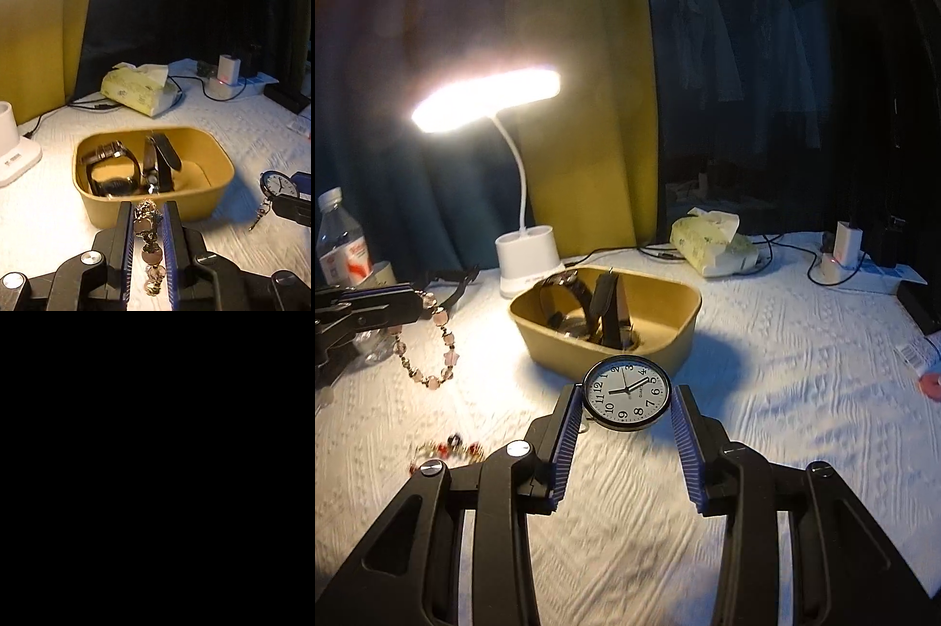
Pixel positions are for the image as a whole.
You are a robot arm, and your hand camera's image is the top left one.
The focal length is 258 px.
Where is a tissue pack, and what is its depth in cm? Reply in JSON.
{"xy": [140, 89], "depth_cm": 43.3}
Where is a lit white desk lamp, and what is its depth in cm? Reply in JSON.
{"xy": [0, 156], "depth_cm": 32.1}
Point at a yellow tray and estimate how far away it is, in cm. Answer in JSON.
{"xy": [109, 206], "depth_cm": 22.5}
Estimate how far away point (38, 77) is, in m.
0.400
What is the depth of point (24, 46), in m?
0.349
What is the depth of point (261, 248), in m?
0.233
